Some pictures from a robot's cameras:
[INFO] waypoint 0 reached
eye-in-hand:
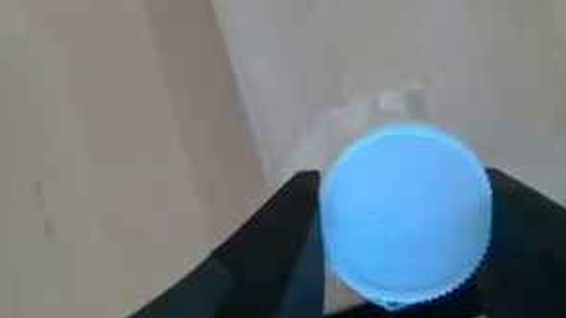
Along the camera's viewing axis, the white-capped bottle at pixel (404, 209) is 0.09 m out.
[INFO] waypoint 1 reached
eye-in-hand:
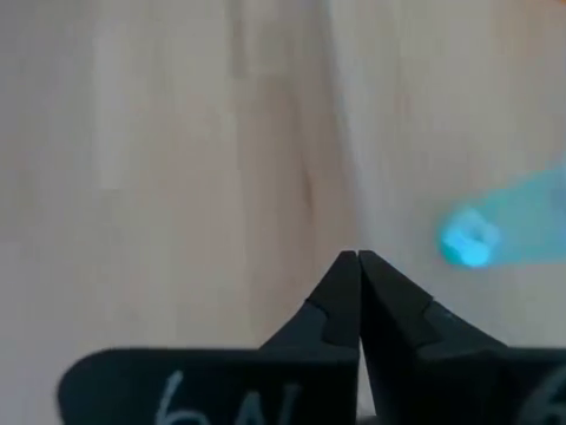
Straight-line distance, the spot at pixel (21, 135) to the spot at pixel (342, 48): 0.25 m.
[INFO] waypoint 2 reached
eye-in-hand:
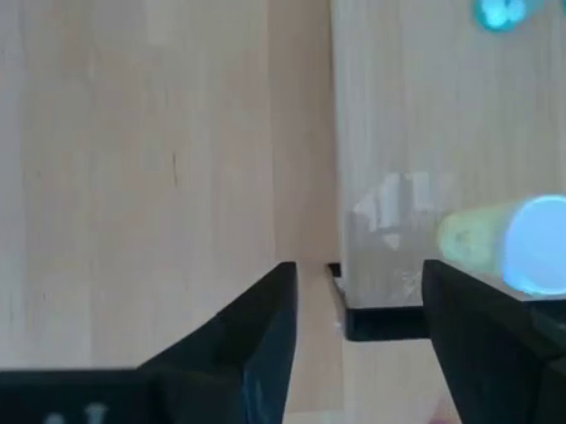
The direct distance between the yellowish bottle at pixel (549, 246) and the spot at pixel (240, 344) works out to 0.09 m.
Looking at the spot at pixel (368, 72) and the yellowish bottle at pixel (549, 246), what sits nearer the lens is the yellowish bottle at pixel (549, 246).
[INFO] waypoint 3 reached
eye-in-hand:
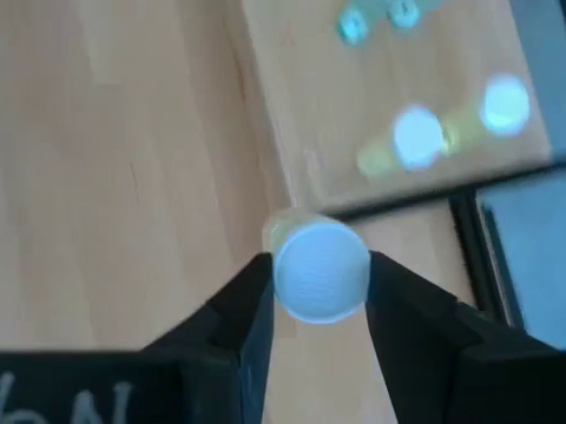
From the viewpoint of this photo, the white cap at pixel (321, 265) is 0.10 m away.
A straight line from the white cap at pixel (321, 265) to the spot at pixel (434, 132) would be 0.13 m long.
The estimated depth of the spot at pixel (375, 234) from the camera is 0.41 m.
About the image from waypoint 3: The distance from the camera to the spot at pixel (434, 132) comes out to 0.19 m.
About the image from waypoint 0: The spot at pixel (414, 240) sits 0.09 m from the camera.
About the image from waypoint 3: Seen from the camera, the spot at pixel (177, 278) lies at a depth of 0.37 m.
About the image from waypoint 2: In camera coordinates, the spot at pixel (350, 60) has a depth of 0.17 m.
